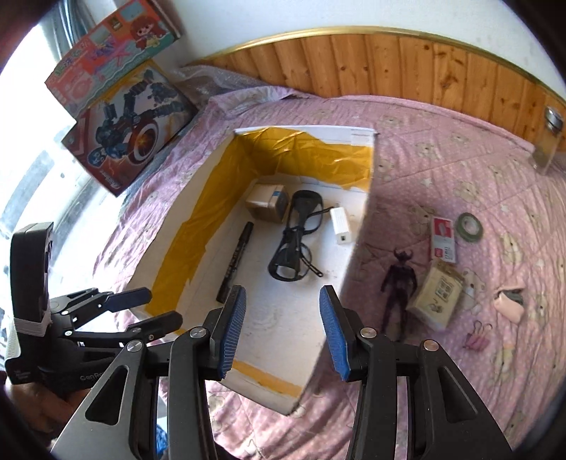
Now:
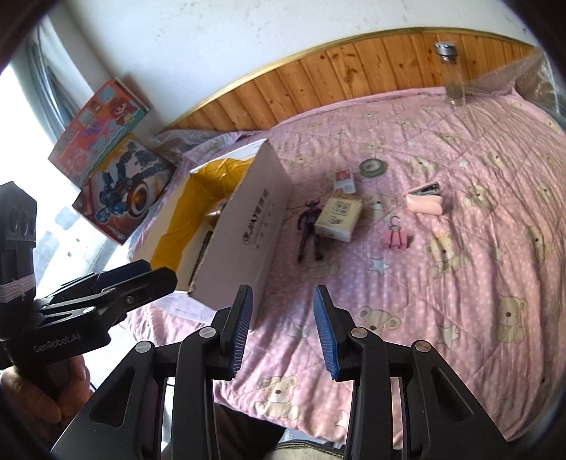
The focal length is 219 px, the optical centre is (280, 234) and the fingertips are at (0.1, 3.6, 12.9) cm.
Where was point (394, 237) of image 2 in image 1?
[477, 341]
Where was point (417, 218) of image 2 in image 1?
[497, 320]
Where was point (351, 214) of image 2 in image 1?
[451, 302]
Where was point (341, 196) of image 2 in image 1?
[443, 267]
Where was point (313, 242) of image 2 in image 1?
[398, 318]
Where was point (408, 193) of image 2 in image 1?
[502, 290]
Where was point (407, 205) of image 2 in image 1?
[495, 300]
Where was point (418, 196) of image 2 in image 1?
[509, 300]
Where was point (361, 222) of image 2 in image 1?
[454, 311]
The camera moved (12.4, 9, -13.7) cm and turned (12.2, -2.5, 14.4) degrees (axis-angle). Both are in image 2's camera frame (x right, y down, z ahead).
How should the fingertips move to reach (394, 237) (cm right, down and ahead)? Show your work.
Match in image 1: (477, 341)
Lens distortion: too large to triangulate
Depth by eye ~ 26.7 cm
Right of the camera ~ 15.4 cm
Down from the camera ~ 0.3 cm
Offset = (right, down, depth) - fingertips = (15.4, 0.3, 26.7) - (0.1, 3.6, 12.9) = (15.3, -3.3, 13.8) cm
Would closing now pinch that exact spot? no
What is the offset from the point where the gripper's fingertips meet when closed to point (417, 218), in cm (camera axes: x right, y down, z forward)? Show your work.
Match in image 1: (497, 320)
Lens distortion: too large to triangulate
Depth by eye ~ 26.4 cm
Right of the camera ~ 19.5 cm
Down from the camera ~ -2.2 cm
Offset = (right, down, depth) - fingertips = (19.5, -2.2, 26.4) - (0.1, 3.6, 12.9) = (19.4, -5.8, 13.5) cm
Would closing now pinch that exact spot? no
